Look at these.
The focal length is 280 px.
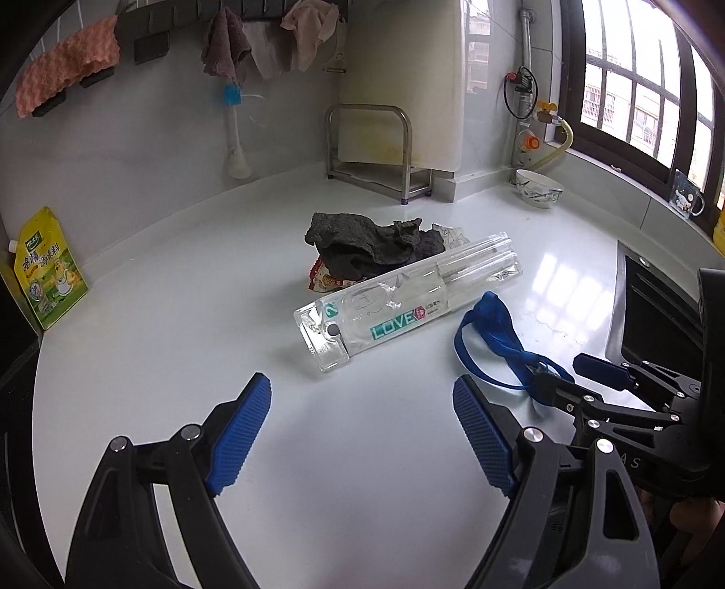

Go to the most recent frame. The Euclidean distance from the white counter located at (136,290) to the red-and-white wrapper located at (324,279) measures 283mm.
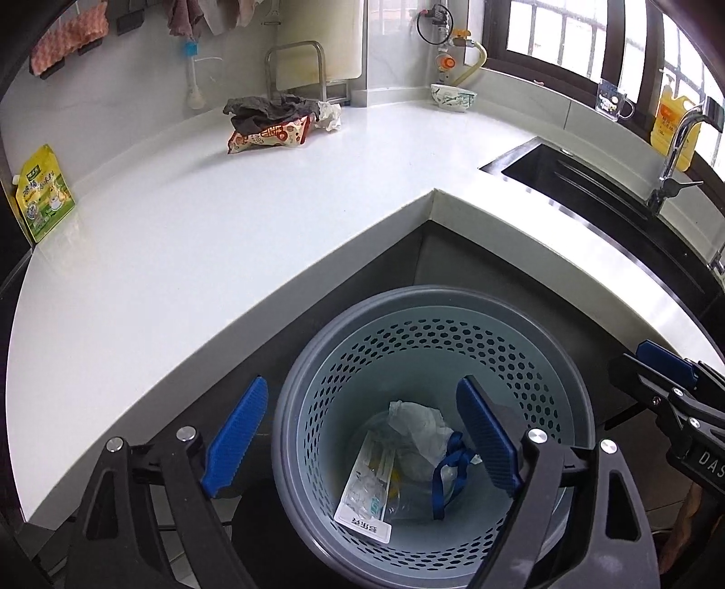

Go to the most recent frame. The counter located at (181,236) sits 196mm from the camera.
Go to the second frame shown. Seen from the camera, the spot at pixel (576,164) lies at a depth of 427mm.
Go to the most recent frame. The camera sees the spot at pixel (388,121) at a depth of 413mm.
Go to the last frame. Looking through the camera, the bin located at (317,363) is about 212mm away.
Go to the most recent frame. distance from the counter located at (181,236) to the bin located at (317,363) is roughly 159mm
